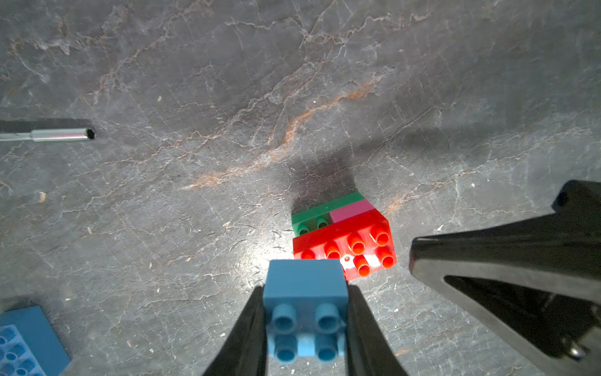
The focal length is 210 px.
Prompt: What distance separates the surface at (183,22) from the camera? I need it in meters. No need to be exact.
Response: About 0.14 m from the camera.

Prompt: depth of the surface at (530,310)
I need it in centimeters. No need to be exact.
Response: About 11 cm from the camera.

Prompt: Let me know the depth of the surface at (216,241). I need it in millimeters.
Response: Close to 185 mm.

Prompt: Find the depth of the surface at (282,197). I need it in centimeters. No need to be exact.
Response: That's 18 cm.

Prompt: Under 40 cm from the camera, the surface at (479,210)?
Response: Yep

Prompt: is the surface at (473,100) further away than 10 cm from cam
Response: Yep

